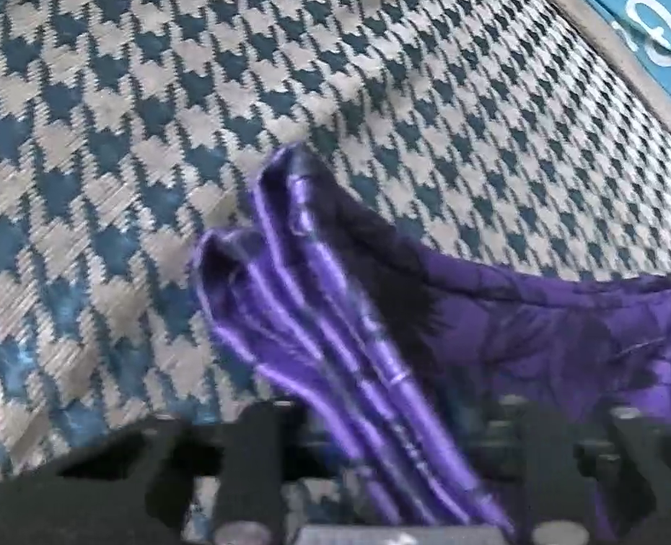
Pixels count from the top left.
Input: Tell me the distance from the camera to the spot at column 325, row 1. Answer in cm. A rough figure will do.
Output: 24 centimeters
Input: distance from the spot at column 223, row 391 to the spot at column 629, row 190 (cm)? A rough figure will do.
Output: 30 centimeters
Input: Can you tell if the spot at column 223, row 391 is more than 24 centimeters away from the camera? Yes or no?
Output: no
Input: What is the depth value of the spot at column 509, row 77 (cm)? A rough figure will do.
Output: 29 centimeters
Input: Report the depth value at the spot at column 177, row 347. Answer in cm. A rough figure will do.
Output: 14 centimeters
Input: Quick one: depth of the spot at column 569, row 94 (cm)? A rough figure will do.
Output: 33 centimeters
